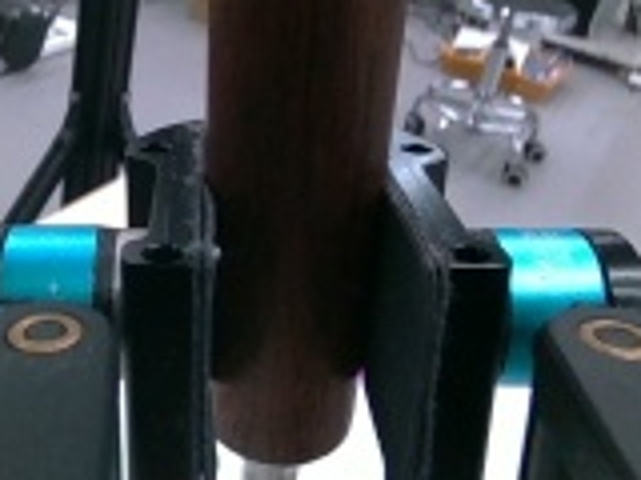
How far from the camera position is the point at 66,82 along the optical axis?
7.870 feet

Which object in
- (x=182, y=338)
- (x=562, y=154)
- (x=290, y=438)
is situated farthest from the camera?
(x=562, y=154)

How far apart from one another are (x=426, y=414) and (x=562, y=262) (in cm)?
2.0

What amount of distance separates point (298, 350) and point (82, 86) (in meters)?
1.460

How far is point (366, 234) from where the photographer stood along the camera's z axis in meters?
0.094

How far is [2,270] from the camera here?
8.3cm

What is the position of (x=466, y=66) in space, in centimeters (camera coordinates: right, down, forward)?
(46.1, -56.2, 283.9)

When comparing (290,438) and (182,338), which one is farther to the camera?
(290,438)

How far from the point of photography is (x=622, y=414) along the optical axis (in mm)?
67

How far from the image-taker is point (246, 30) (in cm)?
8.4

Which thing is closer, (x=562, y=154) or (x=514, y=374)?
(x=514, y=374)

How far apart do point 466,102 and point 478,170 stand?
0.228 metres

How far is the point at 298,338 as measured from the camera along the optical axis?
9.6 centimetres

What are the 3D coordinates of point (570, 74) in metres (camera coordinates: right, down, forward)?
(0.900, -0.612, 3.281)

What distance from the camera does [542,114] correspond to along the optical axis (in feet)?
9.400

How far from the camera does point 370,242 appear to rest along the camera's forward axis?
0.095 metres

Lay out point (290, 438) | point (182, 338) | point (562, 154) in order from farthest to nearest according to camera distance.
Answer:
point (562, 154) → point (290, 438) → point (182, 338)

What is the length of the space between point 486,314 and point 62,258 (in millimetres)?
40

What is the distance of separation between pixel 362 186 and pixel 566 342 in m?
0.026

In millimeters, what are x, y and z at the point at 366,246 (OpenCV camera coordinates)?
(5, 0, 95)

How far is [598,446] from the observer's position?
66 mm
